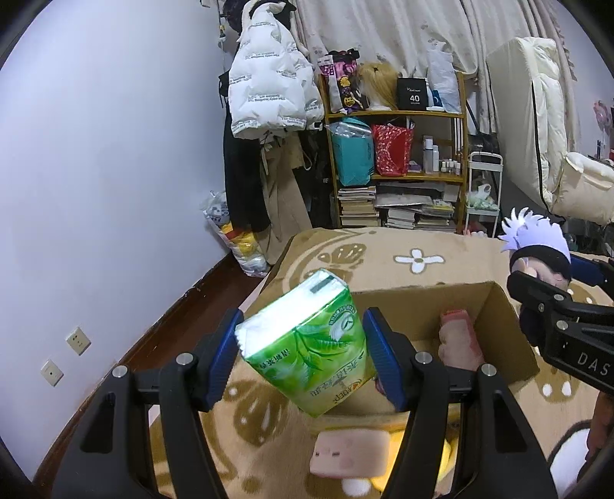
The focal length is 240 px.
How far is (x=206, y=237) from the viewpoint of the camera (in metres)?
1.17

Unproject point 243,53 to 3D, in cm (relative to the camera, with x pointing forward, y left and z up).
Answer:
(67.3, 23.8, 77.9)

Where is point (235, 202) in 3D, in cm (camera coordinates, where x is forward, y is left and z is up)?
(104.5, 31.4, 22.2)

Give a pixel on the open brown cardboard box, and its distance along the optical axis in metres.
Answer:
[499, 303], 0.217 metres

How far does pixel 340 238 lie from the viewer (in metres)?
0.63

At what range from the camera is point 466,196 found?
3.132ft

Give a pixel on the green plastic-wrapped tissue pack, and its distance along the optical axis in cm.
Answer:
(307, 341), 8.9 cm

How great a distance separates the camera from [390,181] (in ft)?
3.67

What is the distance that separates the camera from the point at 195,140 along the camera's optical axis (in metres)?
1.00

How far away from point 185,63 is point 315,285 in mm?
1363

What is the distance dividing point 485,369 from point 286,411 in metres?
0.27

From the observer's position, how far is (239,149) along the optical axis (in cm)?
93.5

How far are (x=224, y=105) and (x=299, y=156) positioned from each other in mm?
485

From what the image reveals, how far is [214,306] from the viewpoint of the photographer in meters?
1.14

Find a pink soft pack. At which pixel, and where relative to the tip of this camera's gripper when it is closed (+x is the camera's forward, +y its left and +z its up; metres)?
[460, 338], offset (0.096, -0.190, -0.071)

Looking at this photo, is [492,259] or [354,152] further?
[354,152]

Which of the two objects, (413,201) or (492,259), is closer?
(492,259)

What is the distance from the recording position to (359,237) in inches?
24.05

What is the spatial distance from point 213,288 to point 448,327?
3.935 ft

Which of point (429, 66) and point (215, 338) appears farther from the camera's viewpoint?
point (429, 66)
